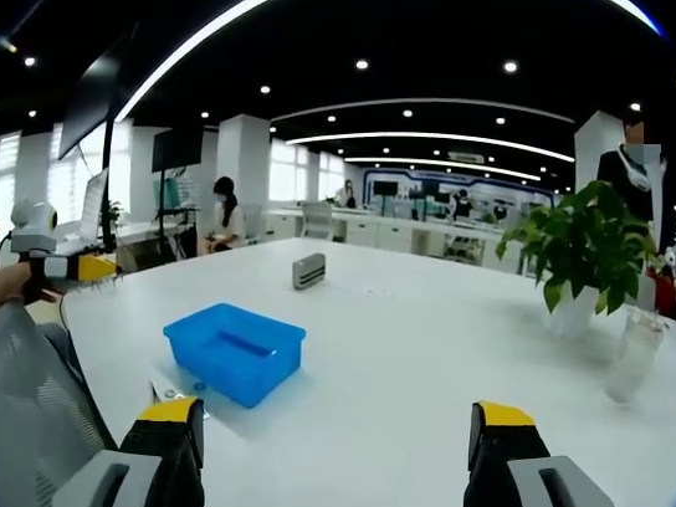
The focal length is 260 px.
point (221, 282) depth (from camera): 25.1 inches
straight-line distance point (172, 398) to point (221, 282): 17.1 inches
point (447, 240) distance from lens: 153.7 inches
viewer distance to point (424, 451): 7.5 inches
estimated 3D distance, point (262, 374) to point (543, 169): 224.6 inches
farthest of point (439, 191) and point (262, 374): point (439, 191)
